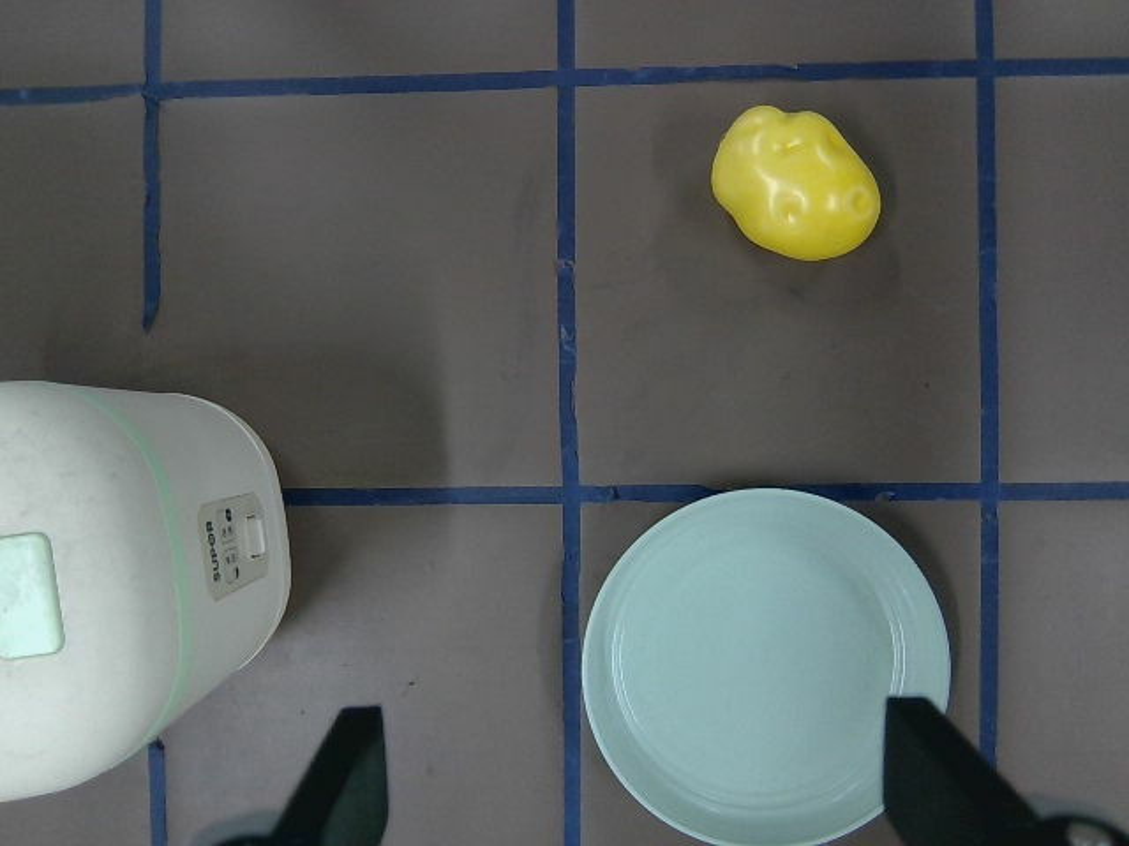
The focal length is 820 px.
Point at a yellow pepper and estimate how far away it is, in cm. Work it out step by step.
Location: (789, 177)
Opposite edges: (739, 118), (847, 251)
Apparent size = √((847 − 739)² + (251 − 118)²) = 171 px
True size ≈ 9.1 cm
Depth = focal length × true size / apparent size = 820 × 9.1 / 171 = 43.6 cm
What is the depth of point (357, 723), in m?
0.14
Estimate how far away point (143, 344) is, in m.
0.48
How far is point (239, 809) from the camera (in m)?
0.49
